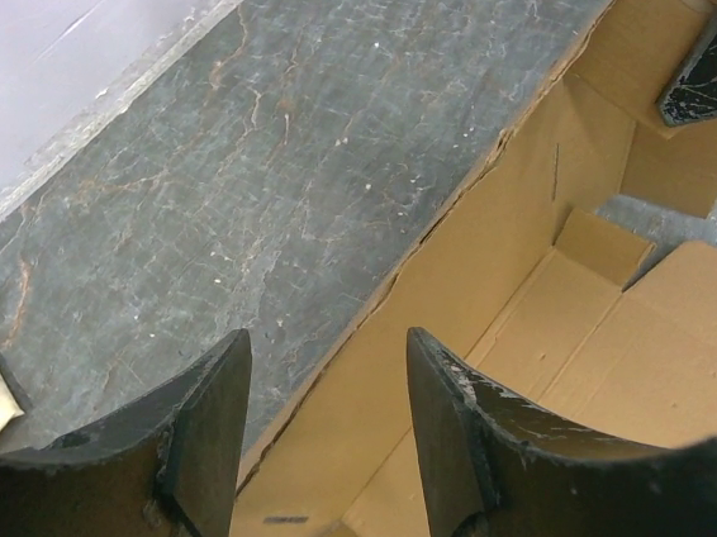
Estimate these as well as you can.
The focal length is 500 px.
Operator: What's the forward offset of the box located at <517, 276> from the fingertips along the tool axis?
(A) 14.0 centimetres (B) 23.0 centimetres
Robot: (A) 14.0 centimetres
Operator: How far laterally do the gripper fingers have to travel to be aligned with the box?
(A) 13.6 centimetres right (B) 13.6 centimetres left
Robot: (A) 13.6 centimetres right
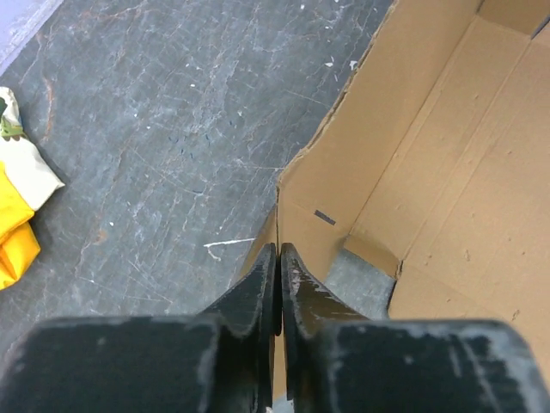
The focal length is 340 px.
Operator: What's the forward offset of the box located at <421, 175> from the fingertips along the tool axis?
(A) 15.5 centimetres (B) 7.9 centimetres
Robot: (A) 15.5 centimetres
Operator: How far laterally do the gripper fingers have to travel to be aligned with the box?
(A) 14.5 centimetres right (B) 14.5 centimetres left
Robot: (A) 14.5 centimetres right
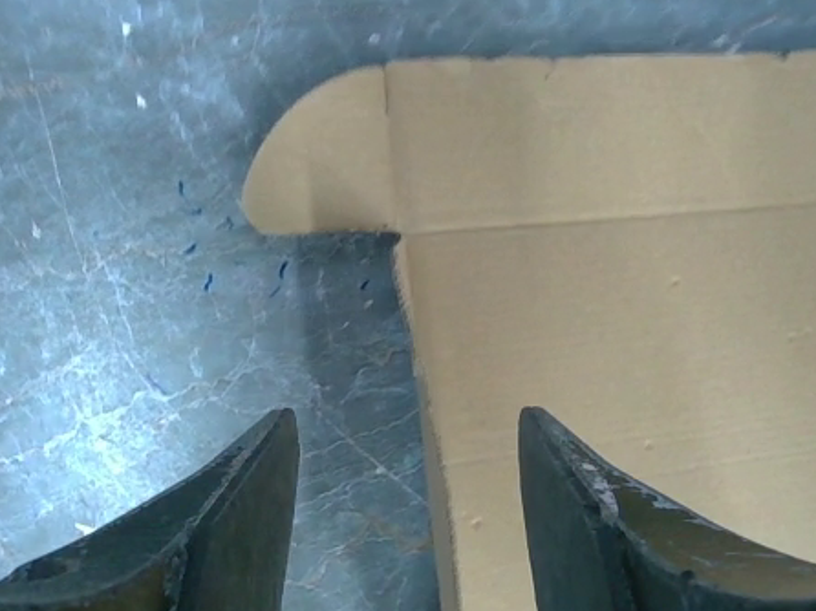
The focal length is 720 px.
Operator: What's the forward offset of the box located at <705, 258> from the fingertips along the tool axis?
(A) 5.8 centimetres (B) 2.8 centimetres (C) 11.8 centimetres
Robot: (C) 11.8 centimetres
Operator: How far laterally do the gripper fingers have to travel to be aligned with the box located at <705, 258>?
(A) 11.8 centimetres right (B) 11.8 centimetres left
Robot: (A) 11.8 centimetres right
